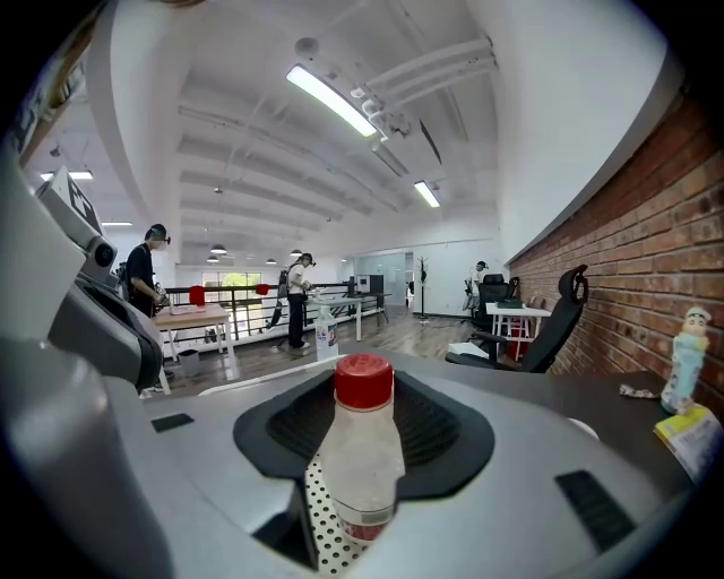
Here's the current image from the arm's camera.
Q1. How far away from the viewer does the point at x=346, y=243 sit? Use m.
A1. roughly 6.16 m

Q2. How far away from the viewer does the point at x=261, y=156 sit? Use m.
A2. roughly 2.65 m

Q3. How far away from the viewer does the point at x=253, y=191 sit? Use m.
A3. roughly 3.69 m

Q4. How far away from the viewer does the point at x=326, y=322 sit? Use m.
A4. roughly 0.56 m

Q5. How far away from the viewer does the point at x=404, y=154 sit? Use m.
A5. roughly 1.98 m

Q6. How far away from the viewer does the point at x=449, y=173 sit? Use m.
A6. roughly 2.85 m

Q7. Estimate how far the point at x=326, y=322 lies from the point at x=253, y=191 in the physical scene. Use m.
A7. roughly 4.98 m

Q8. Using depth, how far is the point at x=332, y=300 from the point at x=261, y=156? Use m.
A8. roughly 3.27 m

